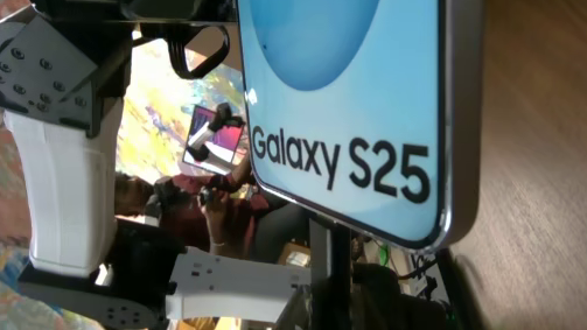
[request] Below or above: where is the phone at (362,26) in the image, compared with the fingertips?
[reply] Above
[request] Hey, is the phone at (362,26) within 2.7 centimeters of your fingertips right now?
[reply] No
